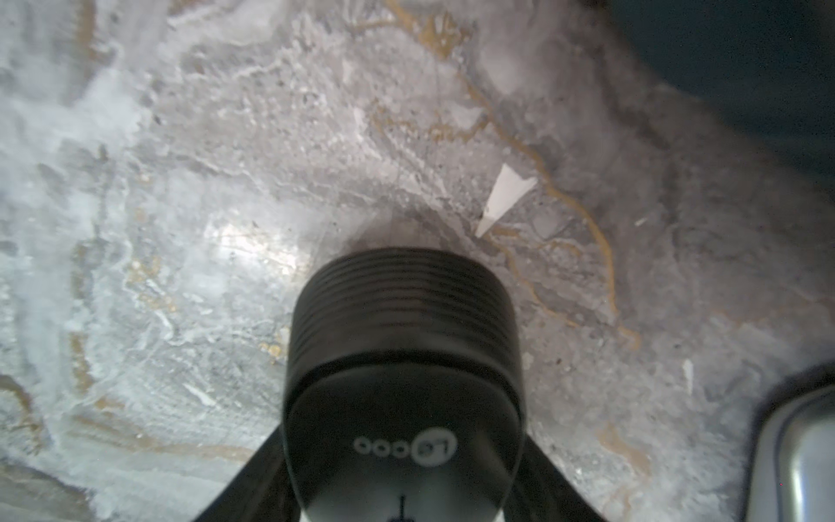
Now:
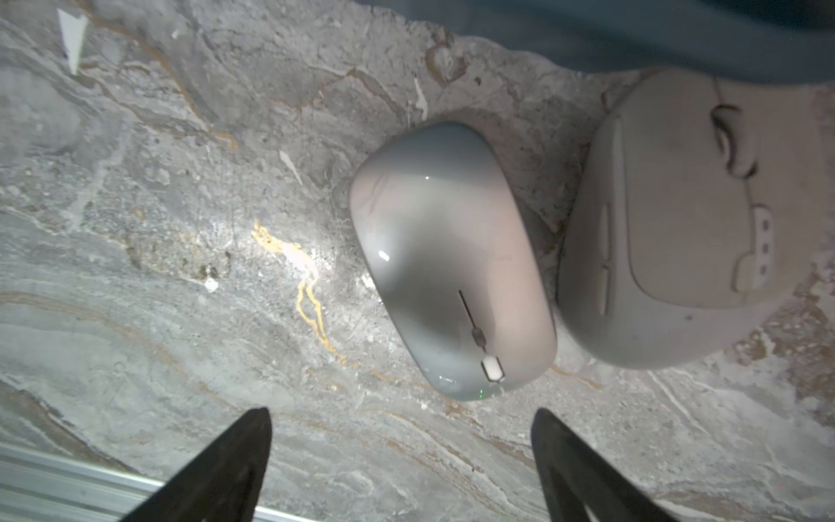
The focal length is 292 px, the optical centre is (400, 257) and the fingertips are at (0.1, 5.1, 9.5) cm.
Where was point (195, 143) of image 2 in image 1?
[589, 335]
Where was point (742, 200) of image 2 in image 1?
out of view
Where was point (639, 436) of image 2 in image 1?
out of view
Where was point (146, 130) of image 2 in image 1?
[535, 311]
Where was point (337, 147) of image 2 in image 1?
[755, 367]
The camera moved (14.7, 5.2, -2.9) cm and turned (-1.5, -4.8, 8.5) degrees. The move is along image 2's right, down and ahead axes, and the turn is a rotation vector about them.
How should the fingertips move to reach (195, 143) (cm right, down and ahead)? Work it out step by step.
In image 1: (589, 335)
Lens distortion: small
Corrected for the turn = (589, 335) rotated by (1.5, 4.8, -8.5) degrees = (634, 299)
Shift in x = 634 − 195 = 439 px
Pixels from centre = 634 − 400 = 234 px
Depth = (focal length × move right − pixels from centre × move ahead) ÷ shift = (292 × 14.7 − 234 × (-2.9)) ÷ 439 = (4292.4 − (-678.6)) ÷ 439 = 4971 ÷ 439 = 11.3 cm
Right of the camera ≈ -7.9 cm
Down from the camera ≈ -4.1 cm
Offset = (right, down, depth) − fingertips = (-7.9, -4.1, 11.3) − (0.1, 5.1, 9.5) = (-8.0, -9.2, 1.8) cm
Between the fingers? no
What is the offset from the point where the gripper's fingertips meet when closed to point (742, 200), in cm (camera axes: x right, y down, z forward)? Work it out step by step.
In image 1: out of view, so can't triangulate
Depth ≈ 8.2 cm
Right of the camera = (x − centre x) × depth ÷ focal length = (742 − 400) × 8.2 ÷ 292 = 9.6 cm
Down from the camera = (y − centre y) × depth ÷ focal length = (200 − 257) × 8.2 ÷ 292 = -1.6 cm
Offset = (right, down, depth) − fingertips = (9.6, -1.6, 8.2) − (0.1, 5.1, 9.5) = (9.5, -6.7, -1.3) cm
Between the fingers? no
